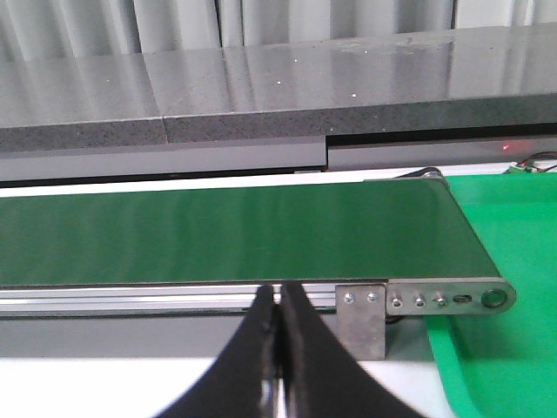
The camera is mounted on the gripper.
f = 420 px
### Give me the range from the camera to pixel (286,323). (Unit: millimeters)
92 mm

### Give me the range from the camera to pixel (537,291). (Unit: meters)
0.361 m

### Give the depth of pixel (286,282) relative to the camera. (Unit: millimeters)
296 mm

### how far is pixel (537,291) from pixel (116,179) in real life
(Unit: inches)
22.2 in

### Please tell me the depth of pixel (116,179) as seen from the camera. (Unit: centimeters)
65.7 cm

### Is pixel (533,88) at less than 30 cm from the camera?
No

